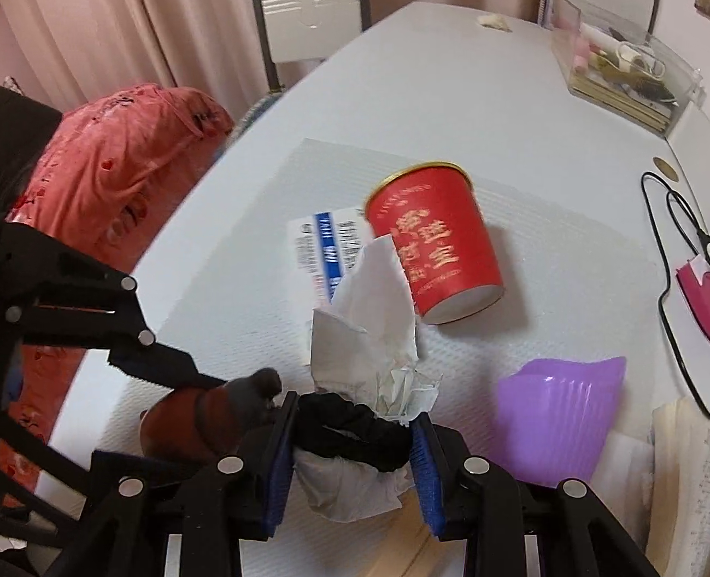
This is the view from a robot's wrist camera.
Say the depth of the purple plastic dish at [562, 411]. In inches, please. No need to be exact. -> 5 inches.
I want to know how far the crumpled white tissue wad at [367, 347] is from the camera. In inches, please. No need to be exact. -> 4 inches.
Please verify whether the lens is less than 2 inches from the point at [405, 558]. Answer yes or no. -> No.
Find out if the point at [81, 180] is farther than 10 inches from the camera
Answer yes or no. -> Yes.
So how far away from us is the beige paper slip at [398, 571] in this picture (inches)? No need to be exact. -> 5 inches.
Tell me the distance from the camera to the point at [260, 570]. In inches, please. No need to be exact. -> 5 inches.
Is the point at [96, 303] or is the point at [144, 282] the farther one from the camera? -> The point at [144, 282].
